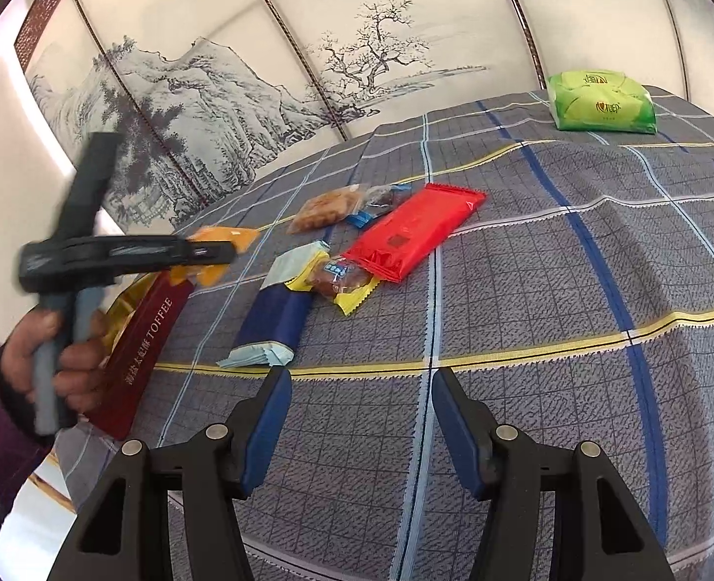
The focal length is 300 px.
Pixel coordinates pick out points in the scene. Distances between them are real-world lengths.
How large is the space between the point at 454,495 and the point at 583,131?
369 millimetres

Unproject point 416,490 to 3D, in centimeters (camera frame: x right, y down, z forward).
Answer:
(2.4, 8.3, 10.5)

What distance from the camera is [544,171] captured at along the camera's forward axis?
214 mm

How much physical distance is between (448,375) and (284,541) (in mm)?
112

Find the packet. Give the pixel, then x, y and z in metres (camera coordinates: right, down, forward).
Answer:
(240, 237), at (-0.101, -0.046, 0.247)

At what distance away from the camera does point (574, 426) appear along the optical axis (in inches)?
3.59

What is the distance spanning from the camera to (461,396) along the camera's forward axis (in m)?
0.089

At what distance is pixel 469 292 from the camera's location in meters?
0.167

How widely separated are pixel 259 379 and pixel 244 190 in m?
0.580

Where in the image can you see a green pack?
(601, 101)

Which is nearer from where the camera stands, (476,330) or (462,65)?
(476,330)

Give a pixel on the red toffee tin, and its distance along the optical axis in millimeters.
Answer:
[147,344], 274 millimeters

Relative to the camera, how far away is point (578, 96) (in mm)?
213

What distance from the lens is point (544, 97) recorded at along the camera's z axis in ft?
1.180

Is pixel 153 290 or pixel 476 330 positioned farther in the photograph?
pixel 153 290

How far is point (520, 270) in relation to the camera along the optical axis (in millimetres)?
160

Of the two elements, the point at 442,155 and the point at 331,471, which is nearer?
the point at 331,471

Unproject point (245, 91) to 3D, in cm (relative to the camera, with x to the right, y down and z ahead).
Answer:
(-28.0, -50.1, 60.7)

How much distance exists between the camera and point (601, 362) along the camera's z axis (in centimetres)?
10.1

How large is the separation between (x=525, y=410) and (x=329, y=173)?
1.376 feet
